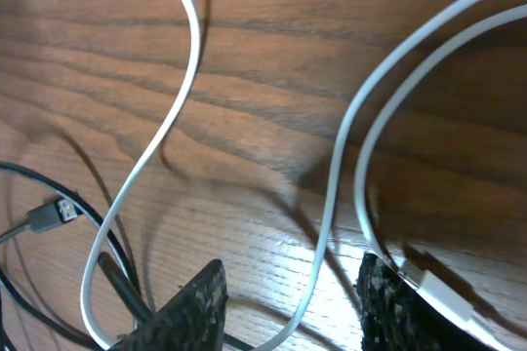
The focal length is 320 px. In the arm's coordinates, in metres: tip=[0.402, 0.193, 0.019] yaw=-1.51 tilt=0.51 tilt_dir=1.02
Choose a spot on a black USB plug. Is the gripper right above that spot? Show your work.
Black USB plug: at (57, 213)
Going straight down, the gripper lands at: (315, 256)
Offset right in the picture ≈ -0.160 m
Offset up in the picture ≈ -0.002 m
Picture right, in the arm's axes = (cos(yaw), sin(yaw)) = (cos(-1.51), sin(-1.51)) = (0.061, -0.998)
Picture up, in the arm's axes = (-sin(yaw), cos(yaw)) = (0.998, 0.061)
Move = offset right × picture right + offset up × picture up = -0.160 × (0.061, -0.998) + (-0.002) × (0.998, 0.061) = (-0.012, 0.160) m
New position = tip + move = (0.402, 0.193) + (-0.012, 0.160) = (0.390, 0.353) m
Length of the move = √((-0.012)² + 0.160²) = 0.160 m
Lined up (within 0.02 m)? 0.160 ≥ 0.02, so no
